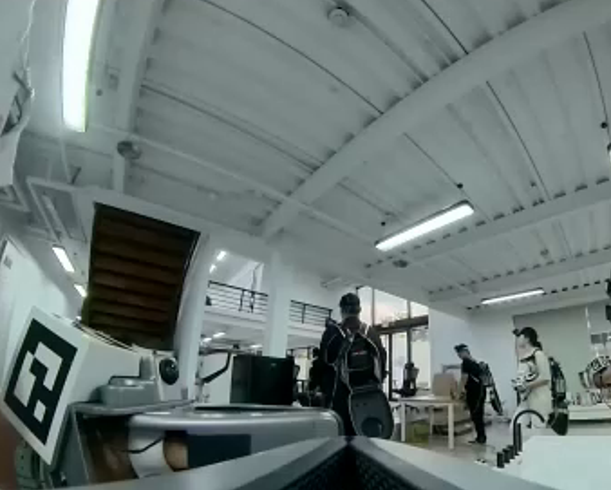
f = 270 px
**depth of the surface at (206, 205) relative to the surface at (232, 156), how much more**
~64 centimeters

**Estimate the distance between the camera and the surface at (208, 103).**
~194 centimeters

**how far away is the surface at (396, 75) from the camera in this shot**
~158 centimeters

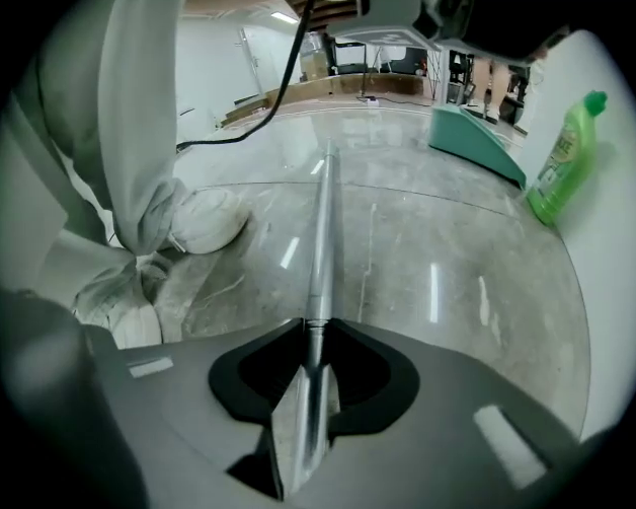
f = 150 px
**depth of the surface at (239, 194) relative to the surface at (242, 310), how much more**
~15 centimeters

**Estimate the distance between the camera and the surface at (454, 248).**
~15 centimeters

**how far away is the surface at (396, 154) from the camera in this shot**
~29 centimeters

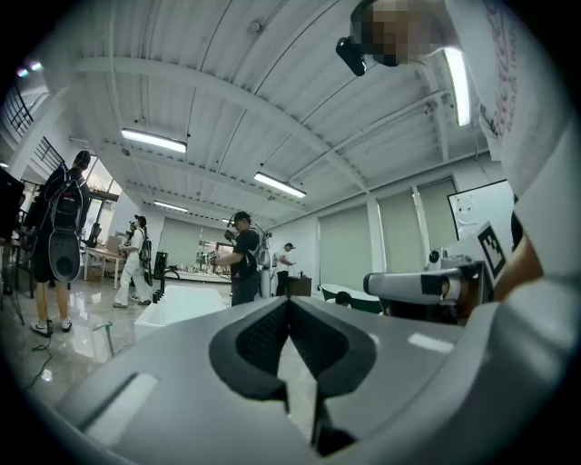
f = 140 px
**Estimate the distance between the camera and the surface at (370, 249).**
~262 centimeters

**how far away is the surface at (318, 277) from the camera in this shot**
~347 centimeters

